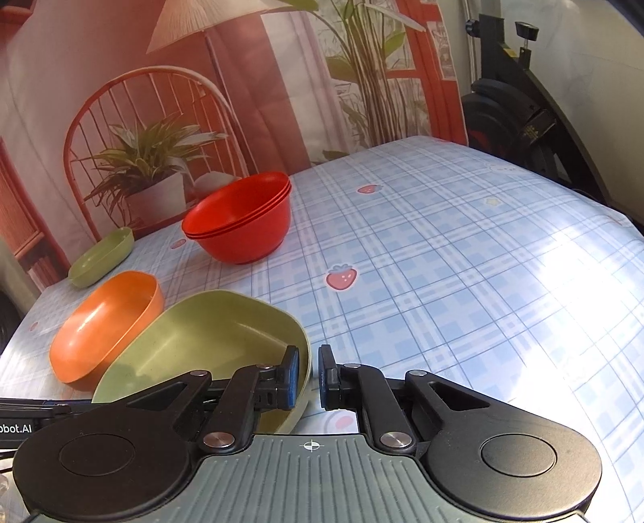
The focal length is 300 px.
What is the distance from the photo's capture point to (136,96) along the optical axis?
1.440ft

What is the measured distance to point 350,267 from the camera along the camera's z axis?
0.802 feet

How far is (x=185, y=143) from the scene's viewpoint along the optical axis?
527 millimetres

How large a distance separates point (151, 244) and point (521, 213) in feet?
1.668

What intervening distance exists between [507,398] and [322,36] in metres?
0.630

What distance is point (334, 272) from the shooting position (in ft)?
0.807

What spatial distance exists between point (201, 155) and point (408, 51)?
19.35 inches

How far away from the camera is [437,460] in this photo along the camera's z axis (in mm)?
47

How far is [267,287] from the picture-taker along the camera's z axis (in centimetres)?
25.7

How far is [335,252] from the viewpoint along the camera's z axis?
26.6cm

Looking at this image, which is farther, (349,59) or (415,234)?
(349,59)

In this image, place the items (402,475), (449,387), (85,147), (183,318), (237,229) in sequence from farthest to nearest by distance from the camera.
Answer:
(85,147) > (237,229) > (183,318) > (449,387) > (402,475)

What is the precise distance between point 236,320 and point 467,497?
0.547 ft

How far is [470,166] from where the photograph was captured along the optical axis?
0.328 metres

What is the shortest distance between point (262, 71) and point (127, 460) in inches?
24.17

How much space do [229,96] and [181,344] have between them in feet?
1.659

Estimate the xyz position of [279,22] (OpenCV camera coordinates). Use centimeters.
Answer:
(-5.3, -48.8, 41.2)

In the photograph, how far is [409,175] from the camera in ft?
1.140

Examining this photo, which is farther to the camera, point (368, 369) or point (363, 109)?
point (363, 109)

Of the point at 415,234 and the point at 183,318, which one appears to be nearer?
the point at 183,318

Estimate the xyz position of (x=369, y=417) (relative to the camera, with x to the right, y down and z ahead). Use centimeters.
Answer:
(1.5, 3.2, 6.5)

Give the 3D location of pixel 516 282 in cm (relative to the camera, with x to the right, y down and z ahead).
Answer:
(14.6, 0.1, 17.5)

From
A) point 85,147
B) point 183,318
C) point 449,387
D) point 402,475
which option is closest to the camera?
point 402,475
